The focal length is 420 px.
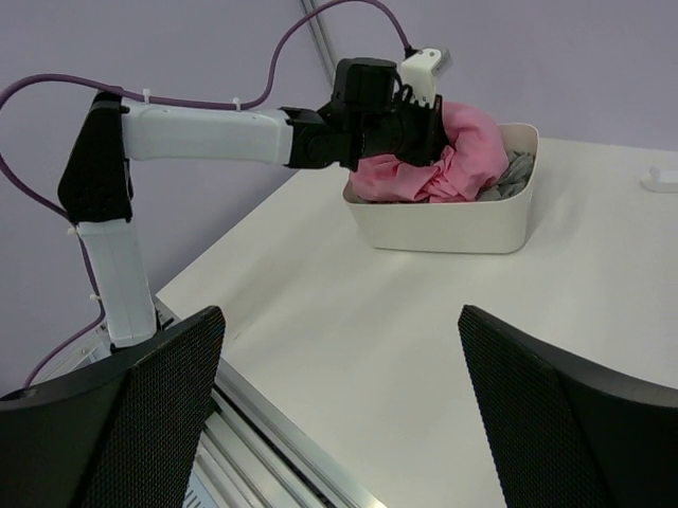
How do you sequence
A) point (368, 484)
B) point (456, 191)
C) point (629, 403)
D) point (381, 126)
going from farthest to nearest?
point (456, 191) > point (381, 126) > point (368, 484) > point (629, 403)

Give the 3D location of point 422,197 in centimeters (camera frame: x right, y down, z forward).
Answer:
(11.8, -9.2, 62.3)

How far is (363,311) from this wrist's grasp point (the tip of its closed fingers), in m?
0.509

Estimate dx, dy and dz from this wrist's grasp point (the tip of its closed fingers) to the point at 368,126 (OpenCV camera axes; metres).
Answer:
(0.032, -0.183, 0.365)

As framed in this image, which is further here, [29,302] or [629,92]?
[29,302]

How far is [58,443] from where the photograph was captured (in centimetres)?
6.4

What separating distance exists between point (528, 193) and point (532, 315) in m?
0.165

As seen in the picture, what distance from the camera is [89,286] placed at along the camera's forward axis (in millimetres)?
826

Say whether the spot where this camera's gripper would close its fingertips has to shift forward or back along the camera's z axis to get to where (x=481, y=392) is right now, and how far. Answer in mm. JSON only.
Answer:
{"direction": "back", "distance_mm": 22}

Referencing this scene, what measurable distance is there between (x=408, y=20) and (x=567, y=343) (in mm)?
685

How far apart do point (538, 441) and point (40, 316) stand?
3.049 ft

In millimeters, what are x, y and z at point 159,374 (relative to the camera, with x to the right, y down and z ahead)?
(-44, 28, 98)

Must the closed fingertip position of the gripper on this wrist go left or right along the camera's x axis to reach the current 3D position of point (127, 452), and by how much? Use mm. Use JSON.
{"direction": "left", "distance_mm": 42}

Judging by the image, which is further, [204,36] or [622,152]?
[204,36]

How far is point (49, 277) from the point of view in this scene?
76.9cm

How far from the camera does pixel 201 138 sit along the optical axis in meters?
0.444

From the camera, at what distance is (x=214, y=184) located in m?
0.944

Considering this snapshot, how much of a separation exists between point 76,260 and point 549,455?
0.902 metres

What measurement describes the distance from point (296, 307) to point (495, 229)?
0.345 meters

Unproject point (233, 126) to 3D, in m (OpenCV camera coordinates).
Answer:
(-0.119, -0.143, 0.448)

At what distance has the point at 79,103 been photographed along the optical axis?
714mm

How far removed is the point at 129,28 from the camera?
2.395ft

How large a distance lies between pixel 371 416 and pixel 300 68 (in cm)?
82.9

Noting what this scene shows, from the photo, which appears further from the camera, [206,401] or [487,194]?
[487,194]

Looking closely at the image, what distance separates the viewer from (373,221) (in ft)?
2.228

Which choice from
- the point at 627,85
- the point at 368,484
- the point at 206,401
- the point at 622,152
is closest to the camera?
the point at 206,401

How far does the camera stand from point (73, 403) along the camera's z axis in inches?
2.69
